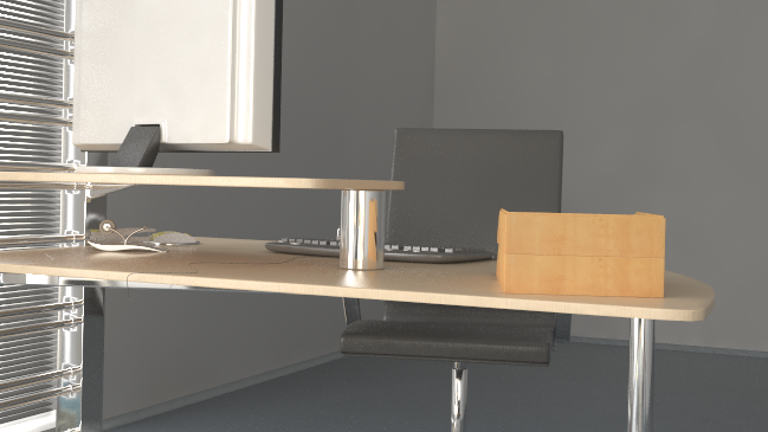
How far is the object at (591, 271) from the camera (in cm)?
164.2
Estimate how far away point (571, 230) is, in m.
1.61
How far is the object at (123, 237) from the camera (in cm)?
227.4
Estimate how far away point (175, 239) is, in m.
2.45
